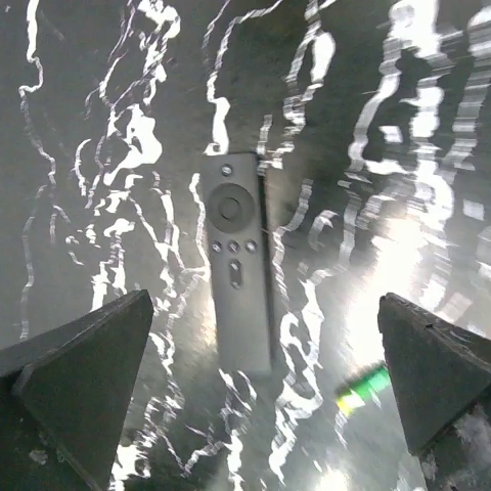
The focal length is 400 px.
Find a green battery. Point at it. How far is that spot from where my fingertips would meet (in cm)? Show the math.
Where the fingertips would meet: pixel (262, 301), depth ≈ 14.9 cm
Green battery: pixel (363, 387), depth ≈ 27.3 cm
Ahead = object depth - fingertip depth = 27.3 - 14.9 = 12.4 cm
Right of the fingertips ≈ 6.8 cm
Down from the fingertips ≈ 7.5 cm
Total distance = √(ahead² + right² + down²) = √(12.4² + 6.8² + 7.5²) = 16.0 cm
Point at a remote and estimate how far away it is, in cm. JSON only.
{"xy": [237, 266], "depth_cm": 26.6}
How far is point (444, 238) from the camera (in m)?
0.25
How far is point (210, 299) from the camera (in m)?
0.29
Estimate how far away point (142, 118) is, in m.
0.27
